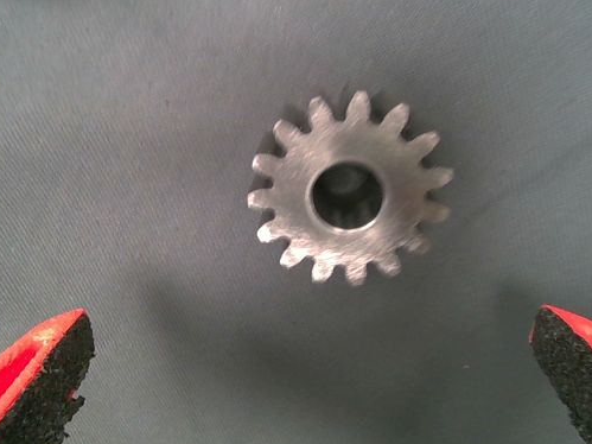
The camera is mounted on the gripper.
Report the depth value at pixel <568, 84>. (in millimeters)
Maybe 109 mm.

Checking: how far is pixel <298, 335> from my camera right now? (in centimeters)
Roughly 13.6 cm.

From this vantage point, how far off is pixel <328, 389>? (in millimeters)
Maybe 144 mm.

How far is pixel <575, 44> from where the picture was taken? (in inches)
Its depth is about 4.2 in.

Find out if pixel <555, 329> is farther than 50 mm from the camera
yes

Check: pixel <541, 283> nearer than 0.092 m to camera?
no

